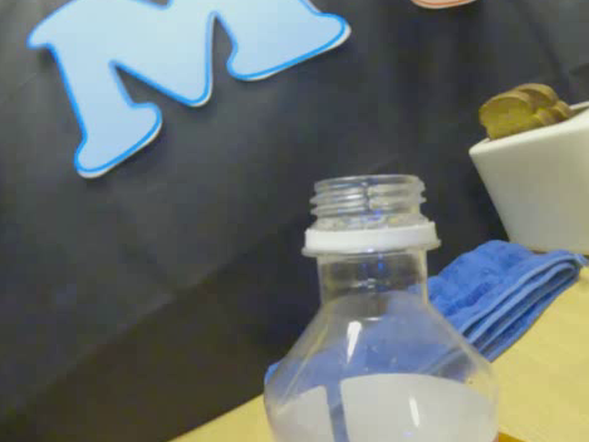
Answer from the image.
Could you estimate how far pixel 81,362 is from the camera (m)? about 0.442 m
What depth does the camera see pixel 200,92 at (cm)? about 44.0 cm
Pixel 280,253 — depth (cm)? about 45.0 cm
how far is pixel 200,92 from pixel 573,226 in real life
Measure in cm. about 43.3 cm
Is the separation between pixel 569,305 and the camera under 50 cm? yep
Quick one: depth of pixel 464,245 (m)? about 0.458 m
